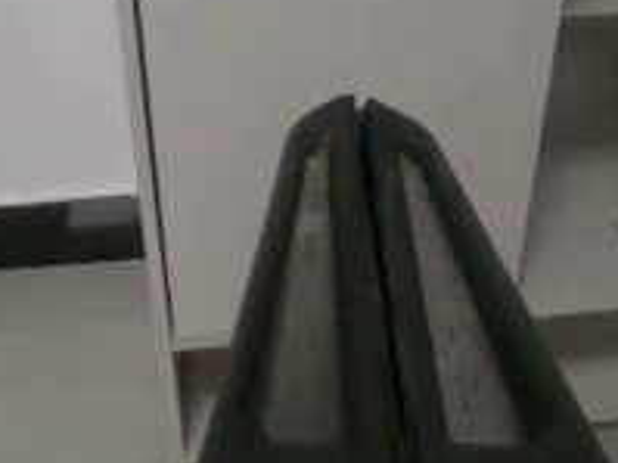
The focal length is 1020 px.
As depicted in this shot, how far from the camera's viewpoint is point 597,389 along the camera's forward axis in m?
0.808

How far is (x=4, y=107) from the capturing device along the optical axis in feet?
2.624

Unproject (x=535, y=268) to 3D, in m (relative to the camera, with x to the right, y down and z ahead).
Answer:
(0.163, 0.026, 0.737)

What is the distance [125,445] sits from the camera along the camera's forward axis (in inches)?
30.14

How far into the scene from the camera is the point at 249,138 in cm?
56.8

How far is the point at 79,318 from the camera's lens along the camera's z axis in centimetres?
84.4

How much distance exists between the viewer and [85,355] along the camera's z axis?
2.681ft

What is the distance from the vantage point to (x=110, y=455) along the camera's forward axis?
0.759 metres

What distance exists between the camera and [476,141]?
23.65 inches

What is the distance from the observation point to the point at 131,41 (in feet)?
1.681
